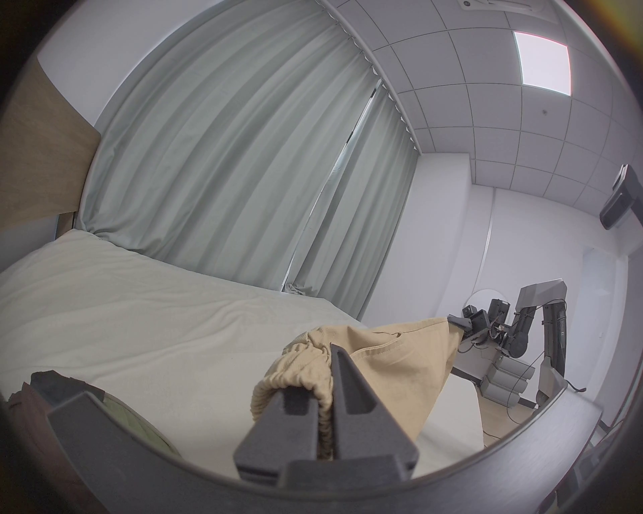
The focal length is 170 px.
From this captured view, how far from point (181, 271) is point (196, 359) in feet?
2.175

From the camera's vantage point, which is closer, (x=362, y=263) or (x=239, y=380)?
(x=239, y=380)

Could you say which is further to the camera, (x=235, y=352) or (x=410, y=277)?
(x=410, y=277)

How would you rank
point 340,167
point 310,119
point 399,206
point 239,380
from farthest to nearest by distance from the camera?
point 399,206
point 340,167
point 310,119
point 239,380

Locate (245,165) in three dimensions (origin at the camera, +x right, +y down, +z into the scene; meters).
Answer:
(-0.454, -0.554, 0.924)

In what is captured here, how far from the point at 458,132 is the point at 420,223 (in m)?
1.395

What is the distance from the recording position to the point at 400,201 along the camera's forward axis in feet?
7.153

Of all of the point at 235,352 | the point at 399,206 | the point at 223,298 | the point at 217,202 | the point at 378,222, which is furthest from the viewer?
the point at 399,206

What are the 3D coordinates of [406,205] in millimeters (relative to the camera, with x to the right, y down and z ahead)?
(1213, -742, 2281)

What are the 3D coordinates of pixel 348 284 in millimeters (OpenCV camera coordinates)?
(289, 297, 1851)

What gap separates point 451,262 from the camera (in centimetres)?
196.5

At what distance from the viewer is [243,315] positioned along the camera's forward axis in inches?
27.30

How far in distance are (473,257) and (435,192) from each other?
1086 mm

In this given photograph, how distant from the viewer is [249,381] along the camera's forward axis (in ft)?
1.184

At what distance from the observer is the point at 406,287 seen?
203.6 cm

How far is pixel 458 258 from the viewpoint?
214.0 cm

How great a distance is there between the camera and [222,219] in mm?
956

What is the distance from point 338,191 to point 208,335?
139.7 centimetres

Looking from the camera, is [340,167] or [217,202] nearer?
[217,202]

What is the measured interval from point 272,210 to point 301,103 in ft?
2.748

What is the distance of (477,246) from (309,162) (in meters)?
2.586

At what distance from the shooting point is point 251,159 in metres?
0.931

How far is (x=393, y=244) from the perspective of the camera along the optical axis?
224.8cm
